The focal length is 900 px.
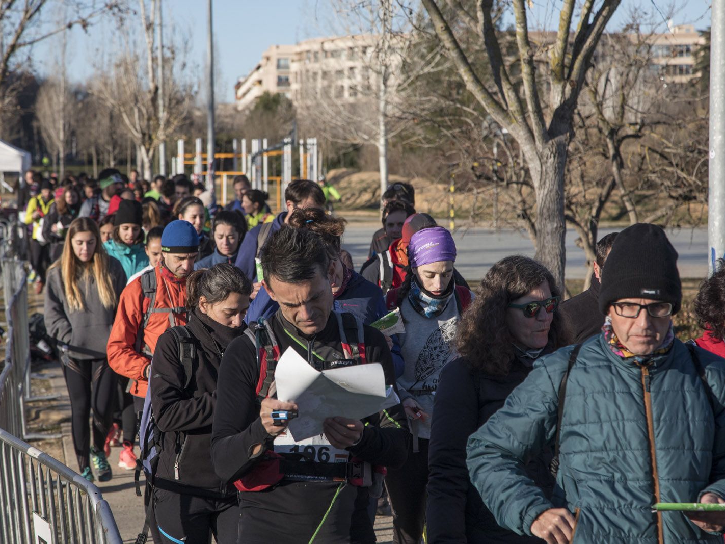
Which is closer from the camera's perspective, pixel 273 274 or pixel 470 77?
pixel 273 274

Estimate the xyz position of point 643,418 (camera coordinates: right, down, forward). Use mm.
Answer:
(729, 380, 2334)

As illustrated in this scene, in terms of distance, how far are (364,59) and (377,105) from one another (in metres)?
5.51

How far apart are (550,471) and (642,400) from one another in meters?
0.69

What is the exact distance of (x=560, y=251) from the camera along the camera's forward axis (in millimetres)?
8167

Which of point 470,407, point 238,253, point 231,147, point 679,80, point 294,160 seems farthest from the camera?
point 231,147

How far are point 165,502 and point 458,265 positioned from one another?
16406 millimetres

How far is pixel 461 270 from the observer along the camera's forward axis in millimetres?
18825

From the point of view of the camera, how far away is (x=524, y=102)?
1305 cm

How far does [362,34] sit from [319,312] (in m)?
10.2

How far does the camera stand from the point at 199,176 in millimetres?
30265

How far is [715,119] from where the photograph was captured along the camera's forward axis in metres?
5.90

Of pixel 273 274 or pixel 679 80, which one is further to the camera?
pixel 679 80

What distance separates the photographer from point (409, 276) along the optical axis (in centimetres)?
458

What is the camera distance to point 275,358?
3.01 meters

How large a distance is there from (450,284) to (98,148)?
67848 millimetres

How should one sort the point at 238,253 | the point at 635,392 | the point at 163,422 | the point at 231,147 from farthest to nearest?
1. the point at 231,147
2. the point at 238,253
3. the point at 163,422
4. the point at 635,392

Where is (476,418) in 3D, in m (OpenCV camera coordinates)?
(0.38, 0.49, 3.00)

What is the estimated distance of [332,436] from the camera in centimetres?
278

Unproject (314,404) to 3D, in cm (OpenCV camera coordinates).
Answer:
(-14, 39, 269)

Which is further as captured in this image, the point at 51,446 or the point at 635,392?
the point at 51,446

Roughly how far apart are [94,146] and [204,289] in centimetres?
6414

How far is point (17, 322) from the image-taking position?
815cm
